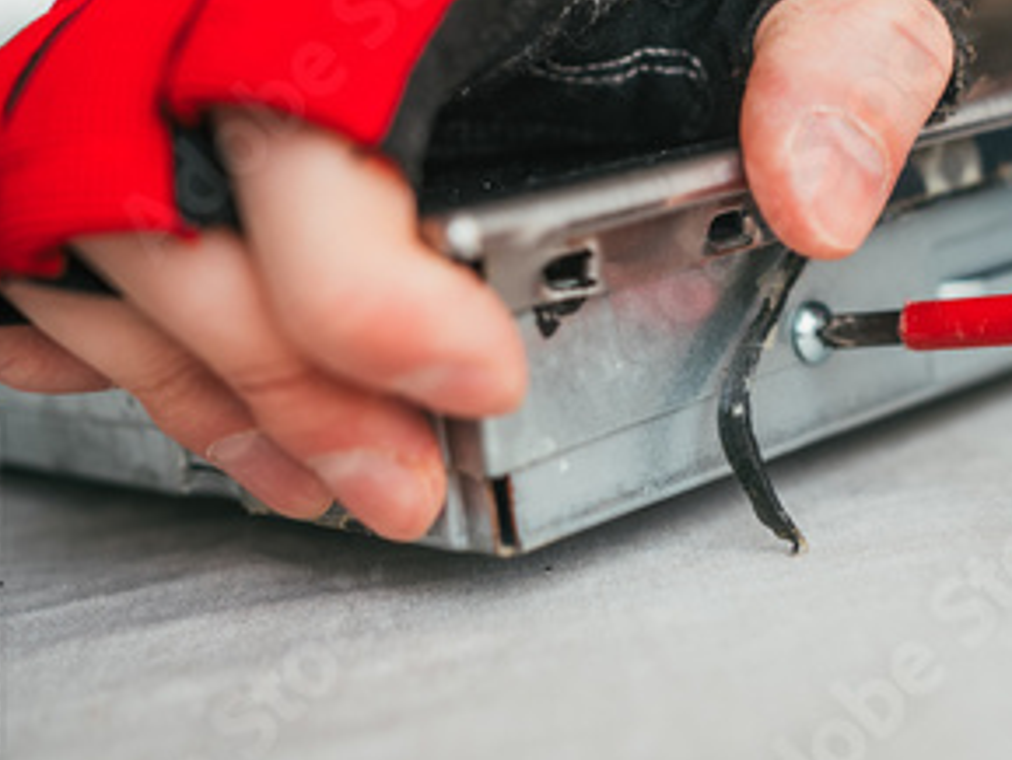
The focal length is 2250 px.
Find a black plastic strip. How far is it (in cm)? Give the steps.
Location: (744, 404)
Endpoints: (779, 260), (789, 551)
Size in pixels = √((789 − 779)² + (551 − 260)²) = 291 px
True size ≈ 4.9 cm
Depth = focal length × true size ÷ size in pixels = 2250 × 4.9 ÷ 291 = 37.9 cm
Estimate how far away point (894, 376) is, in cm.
42.0
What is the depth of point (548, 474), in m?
0.356
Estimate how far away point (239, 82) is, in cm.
31.2
